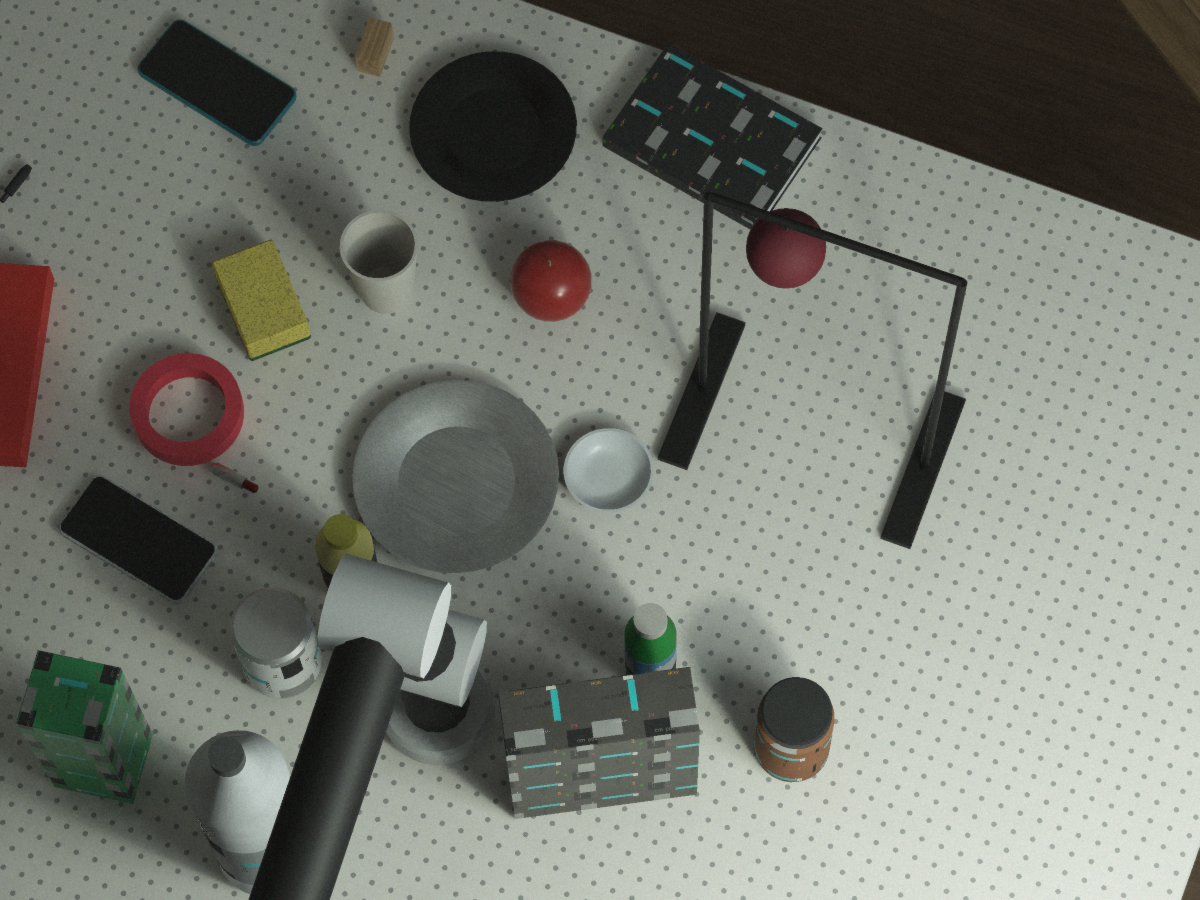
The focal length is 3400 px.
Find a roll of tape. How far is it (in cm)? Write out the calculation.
Pixel: (174, 372)
Opposite edges: (169, 356), (204, 462)
Size in the image = sqrt((204 - 169)^2 + (462 - 356)^2) = 112 px
Real size ≈ 11.2 cm
Distance from the camera = focal length * real size / size in the image = 3400 * 11.2 / 112 = 340.0 cm
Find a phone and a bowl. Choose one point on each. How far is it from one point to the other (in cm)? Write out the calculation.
Phone: at (138, 539), depth ≈ 320.0 cm
Bowl: at (608, 470), depth ≈ 322.3 cm
Difference across the image ≈ 44.7 cm
Depth difference = 322.3 - 320.0 = 2.3 cm
Distance = sqrt(difference across the image^2 + depth difference^2) = sqrt(44.7^2 + 2.3^2) = 44.8 cm
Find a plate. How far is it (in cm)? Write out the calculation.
Pixel: (455, 476)
Opposite edges: (352, 476), (558, 476)
Size in the image = 558 - 352 = 206 px
Real size ≈ 19.5 cm
Distance from the camera = focal length * real size / size in the image = 3400 * 19.5 / 206 = 321.8 cm
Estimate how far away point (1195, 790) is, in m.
3.106
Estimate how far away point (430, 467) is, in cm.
322.7
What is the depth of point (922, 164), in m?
3.338
